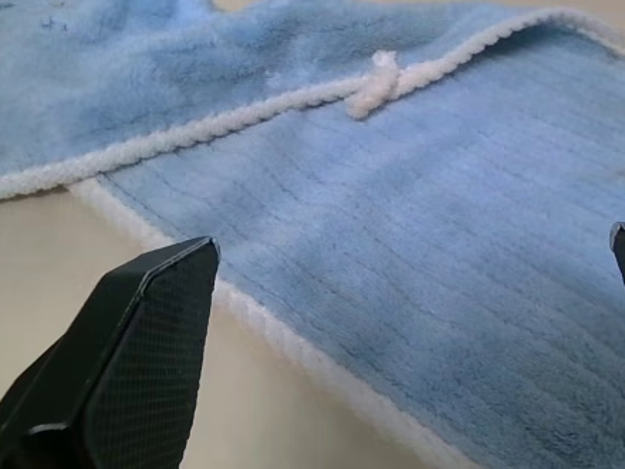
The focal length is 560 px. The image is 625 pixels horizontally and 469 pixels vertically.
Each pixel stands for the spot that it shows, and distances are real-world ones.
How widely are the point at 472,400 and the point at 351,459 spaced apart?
34mm

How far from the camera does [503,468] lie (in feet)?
0.428

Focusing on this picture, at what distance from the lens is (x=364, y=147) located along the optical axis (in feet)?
0.699

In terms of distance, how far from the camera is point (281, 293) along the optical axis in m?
0.167

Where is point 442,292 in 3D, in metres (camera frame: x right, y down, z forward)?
(0.039, 0.017, 0.164)

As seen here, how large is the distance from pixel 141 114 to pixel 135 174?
2.3 centimetres

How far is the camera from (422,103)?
23.3cm

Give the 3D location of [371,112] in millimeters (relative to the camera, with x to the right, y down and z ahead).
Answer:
(25, -50, 229)

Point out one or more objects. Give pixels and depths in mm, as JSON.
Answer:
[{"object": "small loop tag", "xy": [375, 85], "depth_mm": 235}, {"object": "cloth", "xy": [482, 220], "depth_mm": 183}]

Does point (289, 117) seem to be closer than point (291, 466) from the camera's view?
No

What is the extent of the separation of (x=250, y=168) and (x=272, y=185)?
0.042 feet

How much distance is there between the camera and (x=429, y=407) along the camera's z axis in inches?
5.59

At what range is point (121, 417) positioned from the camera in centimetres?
6.6

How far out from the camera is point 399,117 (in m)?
0.226

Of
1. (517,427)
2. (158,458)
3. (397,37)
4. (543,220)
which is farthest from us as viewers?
(397,37)

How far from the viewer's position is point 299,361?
154 millimetres

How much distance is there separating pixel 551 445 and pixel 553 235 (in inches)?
2.79

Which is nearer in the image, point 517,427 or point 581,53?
point 517,427
